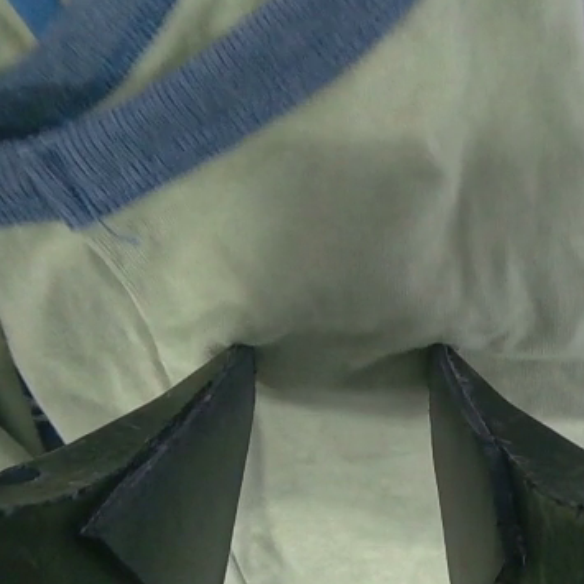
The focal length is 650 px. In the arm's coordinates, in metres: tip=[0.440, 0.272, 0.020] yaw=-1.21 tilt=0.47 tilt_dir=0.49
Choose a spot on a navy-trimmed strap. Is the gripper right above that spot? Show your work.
Navy-trimmed strap: at (22, 152)
Where the gripper would land: (338, 359)
Error right in the picture ≈ -0.059 m
Error up in the picture ≈ 0.050 m
Picture right, in the arm's axes = (cos(yaw), sin(yaw)) = (cos(-1.21), sin(-1.21)) = (0.353, -0.936)
Picture up, in the arm's axes = (-sin(yaw), cos(yaw)) = (0.936, 0.353)
Move = error right × picture right + error up × picture up = -0.059 × (0.353, -0.936) + 0.050 × (0.936, 0.353) = (0.026, 0.073) m
Target = tip + move = (0.440, 0.272) + (0.026, 0.073) = (0.466, 0.345) m
Distance to move = √(0.026² + 0.073²) = 0.077 m
Lined up (within 0.02 m)? 0.077 ≥ 0.02, so no
